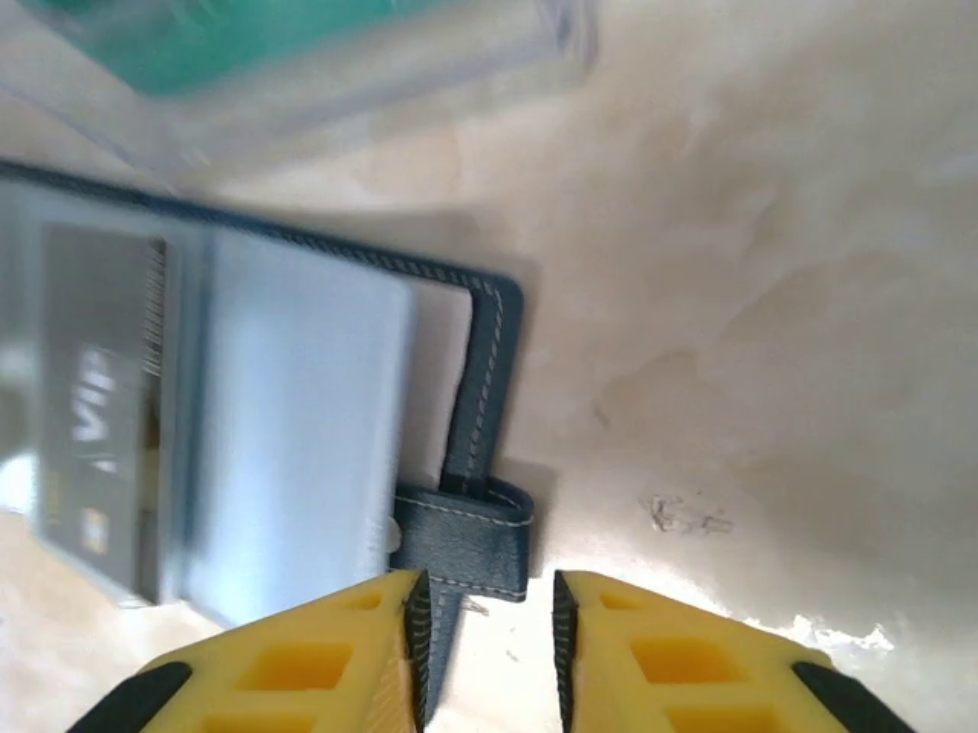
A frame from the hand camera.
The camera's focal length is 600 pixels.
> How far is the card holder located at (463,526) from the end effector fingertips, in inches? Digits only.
1.2
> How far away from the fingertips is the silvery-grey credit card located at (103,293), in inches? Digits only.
4.6
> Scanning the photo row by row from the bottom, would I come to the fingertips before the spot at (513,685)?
no
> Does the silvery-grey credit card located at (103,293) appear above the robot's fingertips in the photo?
yes
